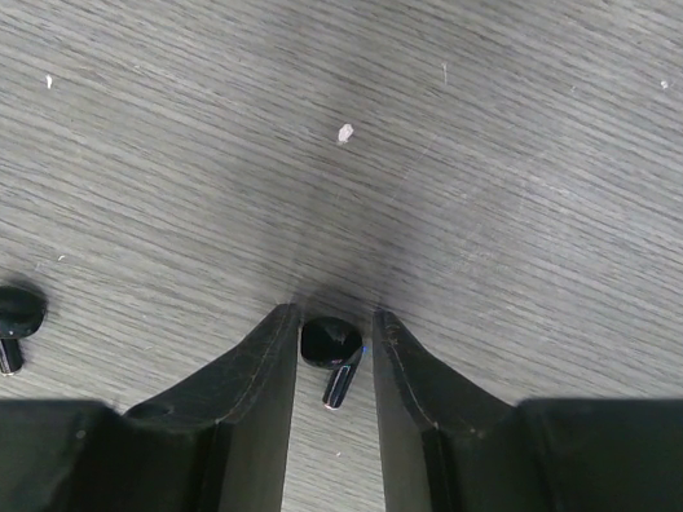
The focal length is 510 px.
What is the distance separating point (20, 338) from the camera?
14.9 cm

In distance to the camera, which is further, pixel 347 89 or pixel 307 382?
pixel 307 382

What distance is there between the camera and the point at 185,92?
13.3 cm

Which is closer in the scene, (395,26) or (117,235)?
(395,26)

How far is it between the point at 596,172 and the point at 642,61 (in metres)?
0.029

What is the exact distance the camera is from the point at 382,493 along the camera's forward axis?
17.0cm

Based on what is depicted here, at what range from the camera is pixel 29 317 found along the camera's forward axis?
148 millimetres

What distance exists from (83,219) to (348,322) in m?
0.082

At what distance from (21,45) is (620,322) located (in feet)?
0.598

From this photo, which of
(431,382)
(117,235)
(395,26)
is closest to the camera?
(431,382)

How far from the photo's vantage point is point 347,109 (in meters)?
0.133

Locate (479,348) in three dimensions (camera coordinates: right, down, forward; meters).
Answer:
(0.041, 0.028, 0.152)

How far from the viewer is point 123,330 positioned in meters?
0.156

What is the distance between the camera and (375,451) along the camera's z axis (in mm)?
166

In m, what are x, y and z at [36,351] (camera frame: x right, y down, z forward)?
(-0.097, 0.030, 0.160)

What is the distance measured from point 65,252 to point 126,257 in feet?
0.061

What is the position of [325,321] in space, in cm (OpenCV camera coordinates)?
(-0.5, 1.9, 14.5)

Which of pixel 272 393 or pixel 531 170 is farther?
pixel 531 170

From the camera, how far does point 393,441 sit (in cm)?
8.7

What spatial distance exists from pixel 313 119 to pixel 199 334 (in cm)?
7.3

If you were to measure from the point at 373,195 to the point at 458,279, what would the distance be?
0.114 feet

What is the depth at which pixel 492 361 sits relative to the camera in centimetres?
15.3

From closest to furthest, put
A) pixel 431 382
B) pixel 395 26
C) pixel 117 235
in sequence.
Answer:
pixel 431 382 < pixel 395 26 < pixel 117 235
